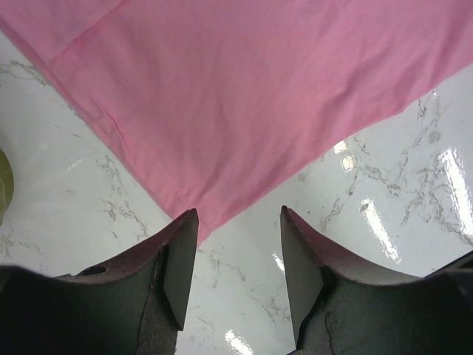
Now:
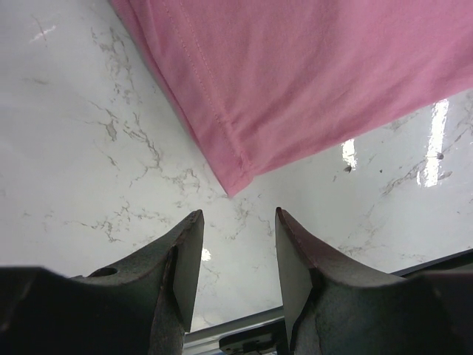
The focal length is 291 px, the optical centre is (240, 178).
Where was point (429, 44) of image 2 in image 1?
[294, 125]
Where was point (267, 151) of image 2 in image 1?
[215, 211]
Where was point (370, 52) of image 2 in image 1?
[258, 138]
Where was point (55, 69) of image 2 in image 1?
[77, 183]
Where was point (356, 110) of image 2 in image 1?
[266, 173]
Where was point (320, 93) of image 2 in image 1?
[236, 167]
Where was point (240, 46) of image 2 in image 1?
[178, 150]
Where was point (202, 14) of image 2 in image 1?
[152, 139]
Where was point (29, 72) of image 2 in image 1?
[64, 187]
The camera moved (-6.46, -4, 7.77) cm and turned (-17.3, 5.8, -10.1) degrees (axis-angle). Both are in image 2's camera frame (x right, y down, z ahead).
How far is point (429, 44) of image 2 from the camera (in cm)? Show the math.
In image 1: (294, 125)
Lens distortion: small
With the camera's turn undone = (294, 125) rotated by (17.3, -5.8, 10.1) degrees = (285, 37)
Parallax in x = 285 - 429 = -144 px
Pixels from centre = 285 - 240 = 45 px
Depth = (focal length * move right - pixels from centre * move ahead) / parallax = (291 * (-6.46) - 45 * 7.77) / (-144) = (-1879.86 - 349.65) / (-144) = -2229.51 / (-144) = 15.5 cm
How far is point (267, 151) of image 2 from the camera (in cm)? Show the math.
In image 1: (215, 211)
Lens distortion: small
With the camera's turn undone = (215, 211) rotated by (17.3, -5.8, 10.1) degrees = (187, 115)
Parallax in x = 187 - 267 = -80 px
Pixels from centre = 187 - 240 = -53 px
Depth = (focal length * move right - pixels from centre * move ahead) / parallax = (291 * (-6.46) - (-53) * 7.77) / (-80) = (-1879.86 - (-411.81)) / (-80) = -1468.05 / (-80) = 18.4 cm
